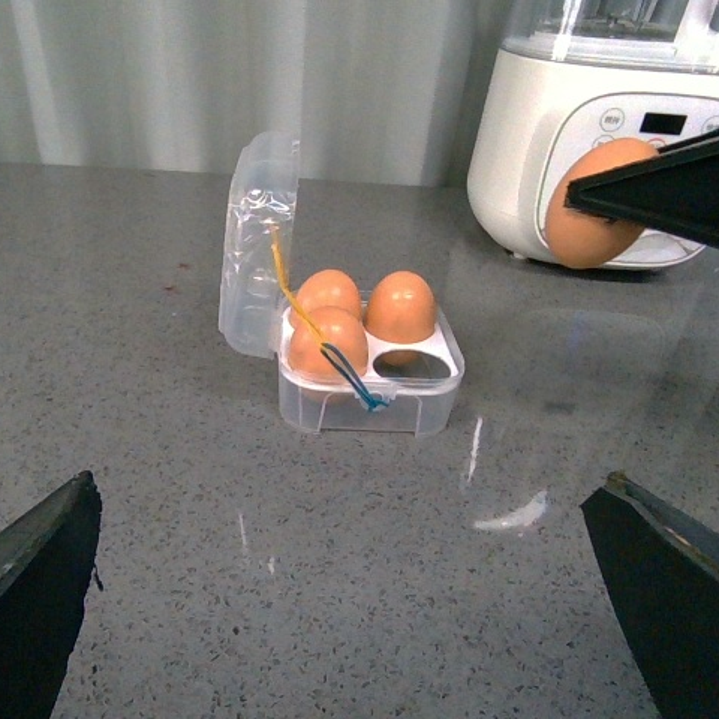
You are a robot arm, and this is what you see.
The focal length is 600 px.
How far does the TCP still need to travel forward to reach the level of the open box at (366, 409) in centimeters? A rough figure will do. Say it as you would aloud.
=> Eighteen centimetres.
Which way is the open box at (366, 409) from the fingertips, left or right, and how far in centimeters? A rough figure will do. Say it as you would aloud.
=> Right: three centimetres.
